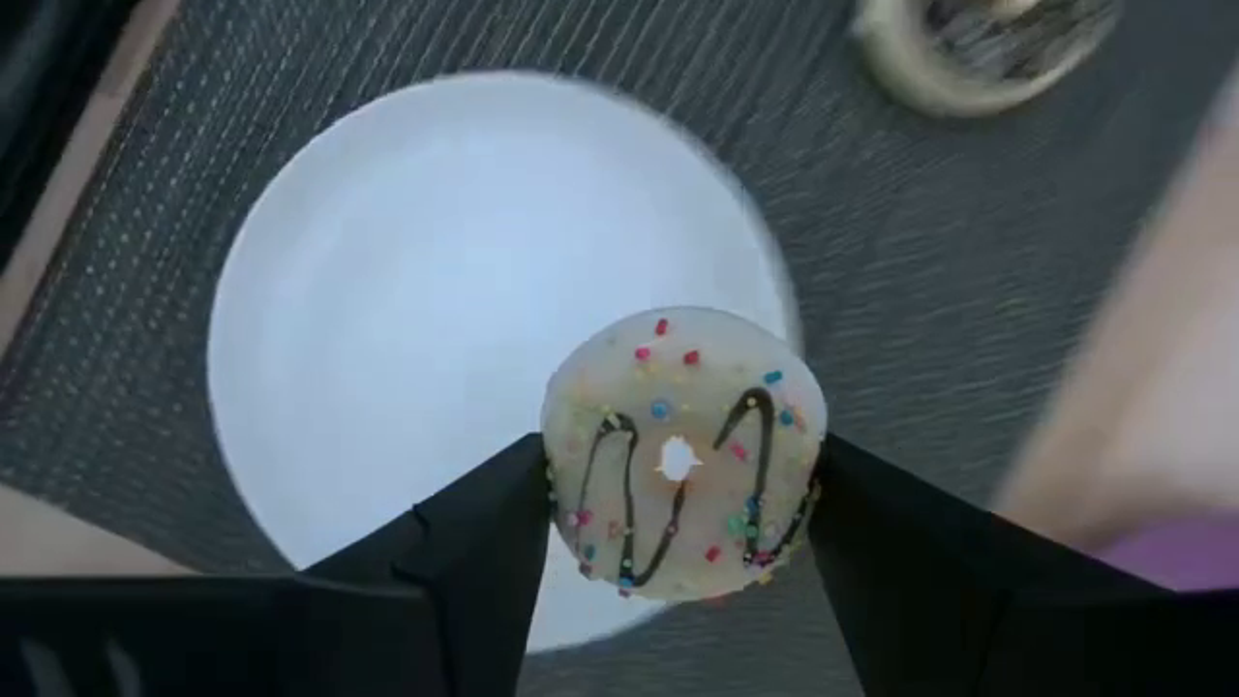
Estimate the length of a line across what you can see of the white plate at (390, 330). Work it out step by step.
Real size ~ 17.7 cm
Edges: (209, 394), (715, 160)
Size in the image = sqrt((715 - 209)**2 + (394 - 160)**2) = 557 px
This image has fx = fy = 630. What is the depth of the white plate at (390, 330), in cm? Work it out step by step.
Depth = focal length * real size / size in the image = 630 * 17.7 / 557 = 20.0 cm
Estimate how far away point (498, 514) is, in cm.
7.5
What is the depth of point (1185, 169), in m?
0.229
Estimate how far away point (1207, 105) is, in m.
0.226
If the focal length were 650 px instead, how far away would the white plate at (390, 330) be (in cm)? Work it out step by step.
Depth = focal length * real size / size in the image = 650 * 17.7 / 557 = 20.7 cm
